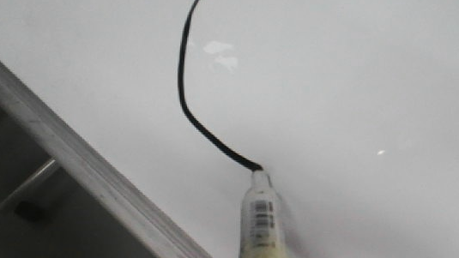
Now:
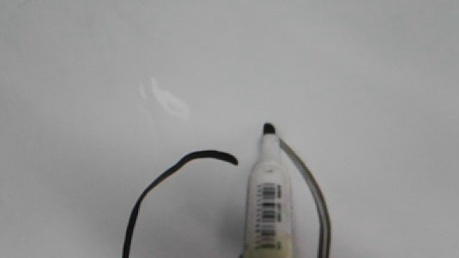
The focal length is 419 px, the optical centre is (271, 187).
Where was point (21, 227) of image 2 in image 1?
[52, 52]
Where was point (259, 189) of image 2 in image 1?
moved
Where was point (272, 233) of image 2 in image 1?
moved
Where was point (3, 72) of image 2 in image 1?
out of view
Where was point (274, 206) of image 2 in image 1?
moved
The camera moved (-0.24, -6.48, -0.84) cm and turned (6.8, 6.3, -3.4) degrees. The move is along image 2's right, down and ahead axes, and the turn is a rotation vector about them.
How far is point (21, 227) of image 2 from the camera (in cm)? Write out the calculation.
Match in image 1: (52, 52)
Lens distortion: small
Without the rotation = (52, 52) rotated by (-6.8, -6.3, 3.4) degrees = (6, 84)
Parallax in y = 84 - 227 = -143 px
Pixels from centre = 84 - 187 = -103 px
Depth = (focal length × move down - pixels from centre × move ahead) / parallax = (419 × (-6.48) - (-103) × (-0.84)) / (-143) = (-2715.12 - 86.52) / (-143) = -2801.64 / (-143) = 19.6 cm
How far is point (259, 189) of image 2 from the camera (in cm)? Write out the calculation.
Match in image 1: it moved, so can't triangulate
Depth ≈ 11.8 cm
